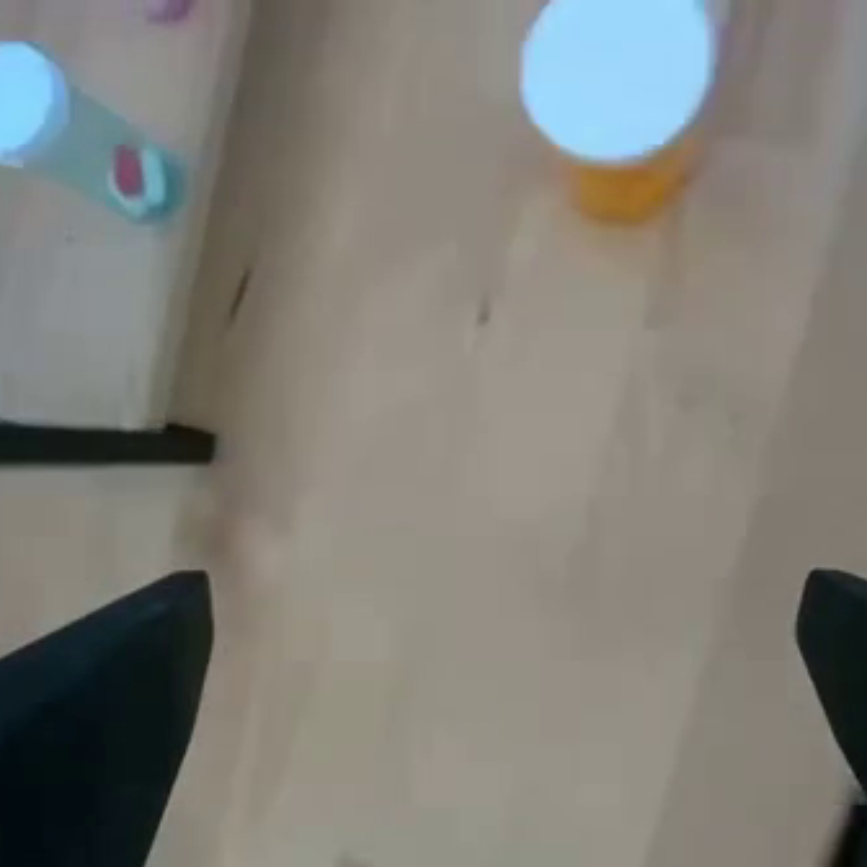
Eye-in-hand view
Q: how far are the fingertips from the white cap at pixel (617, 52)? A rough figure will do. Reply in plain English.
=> My estimate: 153 mm.
